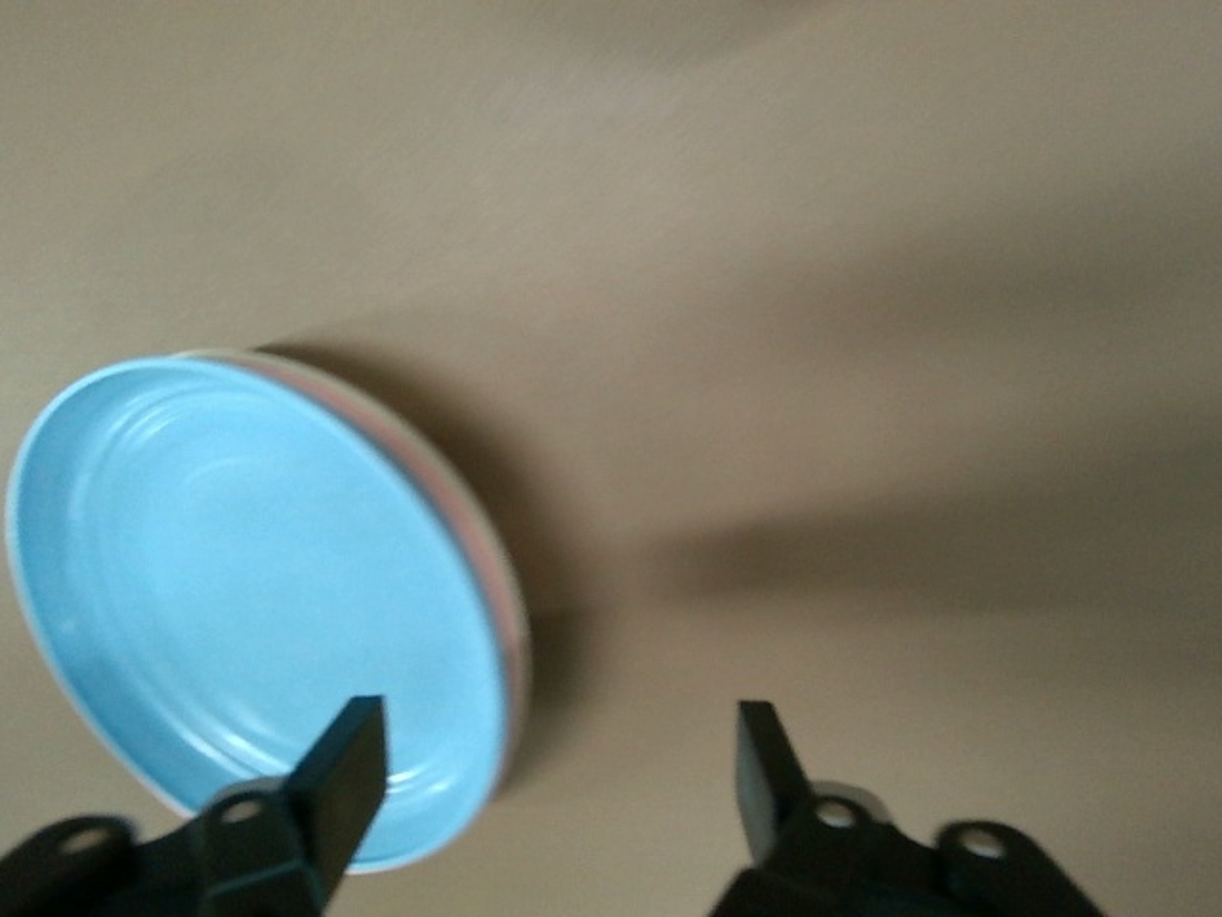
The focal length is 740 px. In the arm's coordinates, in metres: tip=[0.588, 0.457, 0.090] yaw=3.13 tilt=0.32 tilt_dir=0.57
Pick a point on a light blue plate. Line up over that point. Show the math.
Light blue plate: pixel (231, 568)
Going straight down, the gripper lands at: (653, 564)
Error right in the picture ≈ -0.154 m
Error up in the picture ≈ -0.010 m
Picture right, in the arm's axes = (cos(yaw), sin(yaw)) = (cos(3.13), sin(3.13)) = (-1.000, 0.012)
Picture up, in the arm's axes = (-sin(yaw), cos(yaw)) = (-0.012, -1.000)
Move = error right × picture right + error up × picture up = -0.154 × (-1.000, 0.012) + (-0.010) × (-0.012, -1.000) = (0.154, 0.008) m
Target = tip + move = (0.588, 0.457) + (0.154, 0.008) = (0.742, 0.465) m
Distance to move = √(0.154² + 0.008²) = 0.154 m
Already lined up (within 0.02 m)? 0.154 ≥ 0.02, so no
